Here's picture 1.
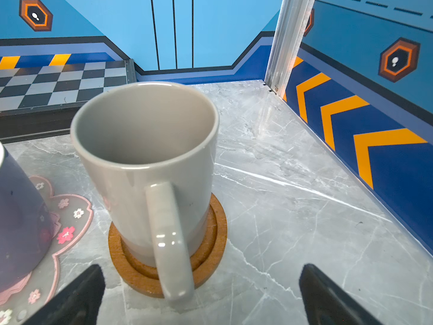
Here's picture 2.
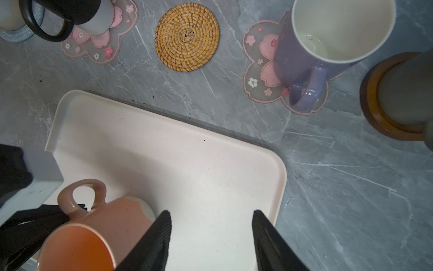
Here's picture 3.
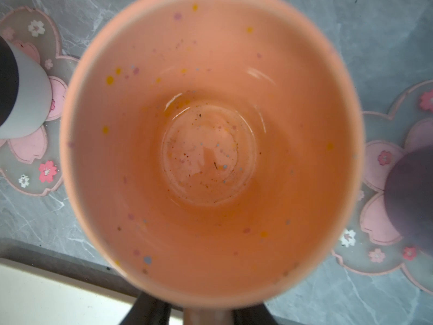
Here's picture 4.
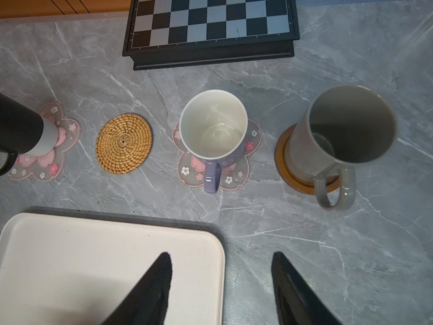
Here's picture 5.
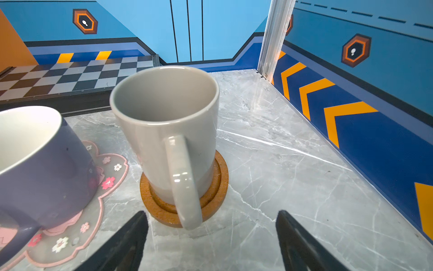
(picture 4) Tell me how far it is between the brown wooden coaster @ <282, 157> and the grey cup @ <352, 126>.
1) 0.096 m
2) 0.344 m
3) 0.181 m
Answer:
1) 0.096 m
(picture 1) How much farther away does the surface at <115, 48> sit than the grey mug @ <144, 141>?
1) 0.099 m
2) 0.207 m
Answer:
2) 0.207 m
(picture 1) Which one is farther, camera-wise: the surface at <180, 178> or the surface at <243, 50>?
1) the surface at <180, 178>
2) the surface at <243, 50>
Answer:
2) the surface at <243, 50>
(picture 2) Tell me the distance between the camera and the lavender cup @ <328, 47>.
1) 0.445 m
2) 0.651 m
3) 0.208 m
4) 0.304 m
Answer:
3) 0.208 m
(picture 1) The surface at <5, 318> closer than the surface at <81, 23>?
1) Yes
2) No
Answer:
1) Yes
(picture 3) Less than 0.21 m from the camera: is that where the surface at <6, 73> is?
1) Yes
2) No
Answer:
1) Yes
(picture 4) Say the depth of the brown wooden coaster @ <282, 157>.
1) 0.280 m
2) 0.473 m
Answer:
1) 0.280 m
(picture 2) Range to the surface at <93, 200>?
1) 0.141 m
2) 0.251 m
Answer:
2) 0.251 m
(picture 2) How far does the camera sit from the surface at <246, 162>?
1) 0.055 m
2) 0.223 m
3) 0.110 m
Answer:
2) 0.223 m
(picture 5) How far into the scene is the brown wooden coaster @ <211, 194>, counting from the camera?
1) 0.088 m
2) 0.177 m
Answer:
2) 0.177 m
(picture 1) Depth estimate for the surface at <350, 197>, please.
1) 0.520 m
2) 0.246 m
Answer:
2) 0.246 m
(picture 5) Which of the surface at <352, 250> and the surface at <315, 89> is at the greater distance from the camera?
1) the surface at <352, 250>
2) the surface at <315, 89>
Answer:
2) the surface at <315, 89>
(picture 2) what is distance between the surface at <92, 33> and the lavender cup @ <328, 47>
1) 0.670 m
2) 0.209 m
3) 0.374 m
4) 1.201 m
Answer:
3) 0.374 m
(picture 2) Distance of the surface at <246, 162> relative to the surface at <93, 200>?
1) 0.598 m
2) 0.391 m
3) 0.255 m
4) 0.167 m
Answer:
3) 0.255 m
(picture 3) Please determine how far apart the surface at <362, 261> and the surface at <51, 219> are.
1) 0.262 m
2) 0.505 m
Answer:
1) 0.262 m
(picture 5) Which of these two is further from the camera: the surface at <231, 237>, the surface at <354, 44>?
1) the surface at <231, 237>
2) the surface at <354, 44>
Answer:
2) the surface at <354, 44>
